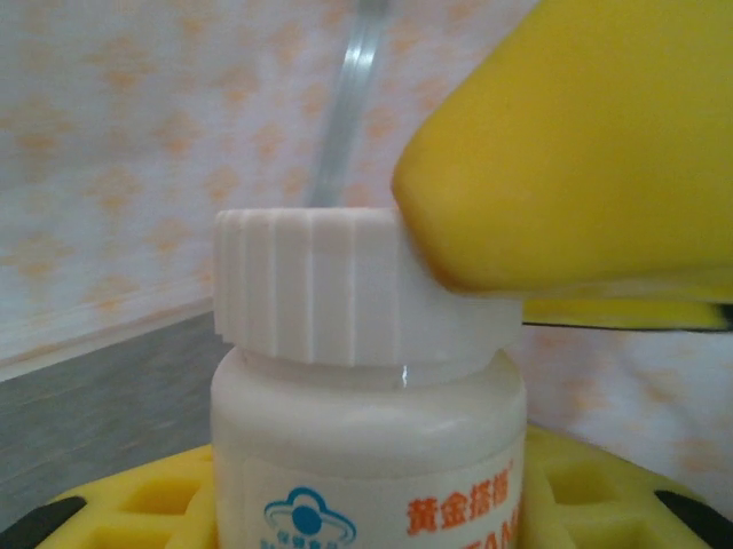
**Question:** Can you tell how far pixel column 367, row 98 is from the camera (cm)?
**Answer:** Roughly 68.6 cm.

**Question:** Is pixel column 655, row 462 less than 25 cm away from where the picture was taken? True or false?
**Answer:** False.

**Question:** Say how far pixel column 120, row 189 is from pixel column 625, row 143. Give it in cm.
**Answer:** Roughly 51.9 cm.

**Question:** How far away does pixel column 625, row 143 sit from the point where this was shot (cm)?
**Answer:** Roughly 3.4 cm.

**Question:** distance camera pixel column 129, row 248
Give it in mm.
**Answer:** Roughly 508 mm.

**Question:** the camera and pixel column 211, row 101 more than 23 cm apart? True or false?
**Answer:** True.

